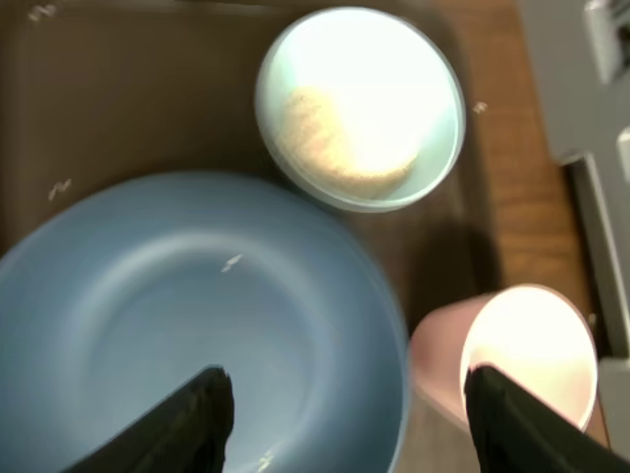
The alignment correction needed for the bowl seen at (x=352, y=53) in the end effector's frame is 0.4 cm right and 5.9 cm up.
The bowl seen at (x=352, y=53) appears at a camera distance of 26.4 cm.
